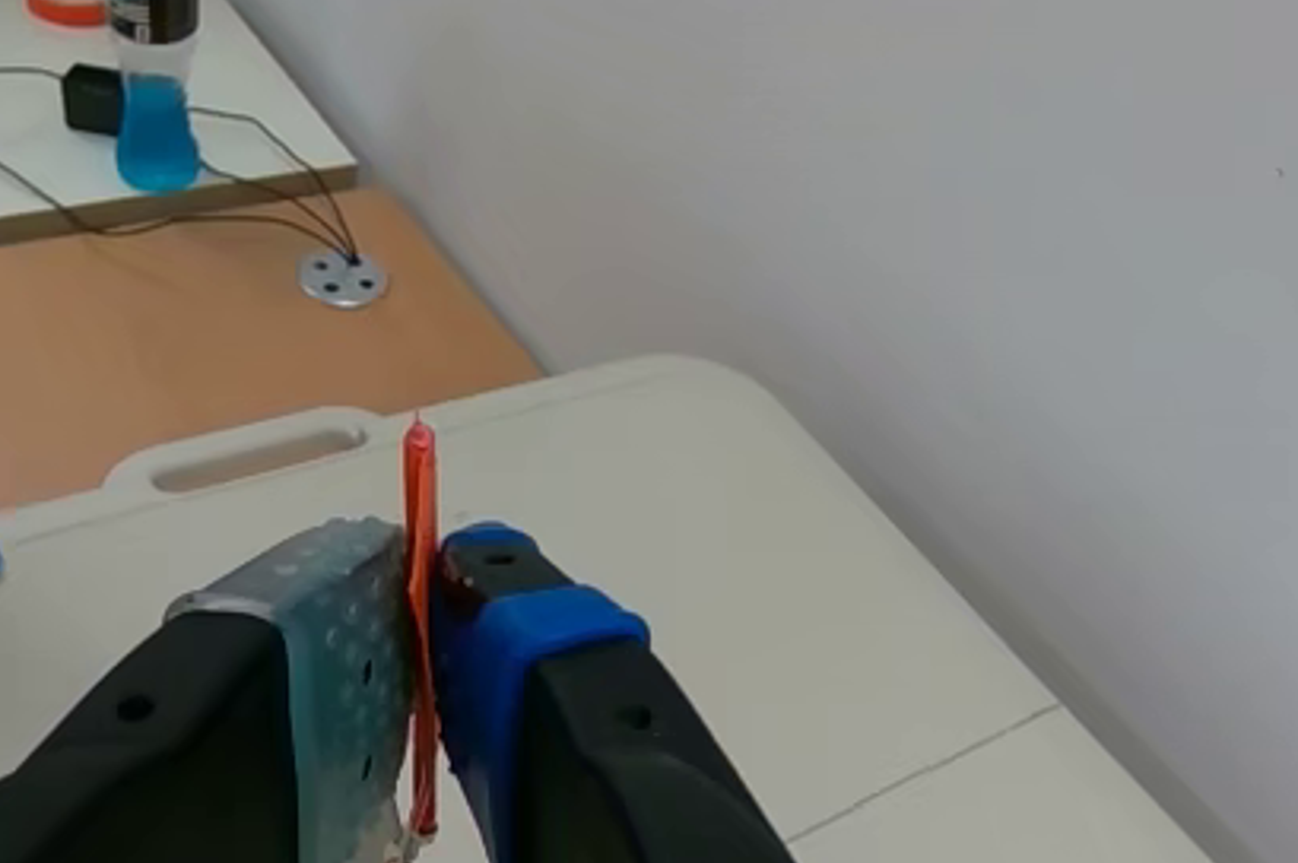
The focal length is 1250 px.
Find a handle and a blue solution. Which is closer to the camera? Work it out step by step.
Handle: at (315, 433), depth ≈ 61.0 cm
Blue solution: at (153, 153), depth ≈ 104.6 cm
Comparison: 61.0 < 104.6
Closer: handle
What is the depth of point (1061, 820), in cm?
53.9
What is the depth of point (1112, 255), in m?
0.575
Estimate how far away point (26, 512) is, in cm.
53.3
